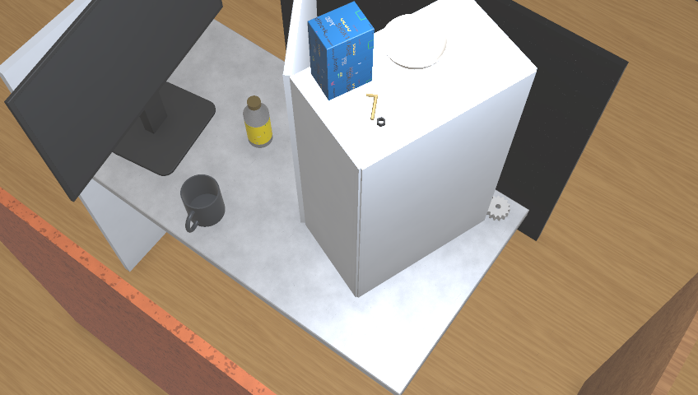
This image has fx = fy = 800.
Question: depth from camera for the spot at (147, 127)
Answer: The spot at (147, 127) appears at a camera distance of 6.0 feet.

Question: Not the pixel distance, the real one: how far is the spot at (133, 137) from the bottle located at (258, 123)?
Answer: As the crow flies, the spot at (133, 137) to the bottle located at (258, 123) is 1.0 feet.

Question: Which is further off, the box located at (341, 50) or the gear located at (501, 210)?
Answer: Of the box located at (341, 50) and the gear located at (501, 210), the more distant from the viewpoint is the gear.

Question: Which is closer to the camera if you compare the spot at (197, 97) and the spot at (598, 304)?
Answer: Between the spot at (197, 97) and the spot at (598, 304), the lens is nearest to the spot at (197, 97).

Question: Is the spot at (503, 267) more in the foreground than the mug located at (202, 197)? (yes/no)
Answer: no

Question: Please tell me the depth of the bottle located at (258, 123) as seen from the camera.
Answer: The bottle located at (258, 123) appears at a camera distance of 5.7 feet.

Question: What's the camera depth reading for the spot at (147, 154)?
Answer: The distance between the lens and the spot at (147, 154) is 5.9 feet.

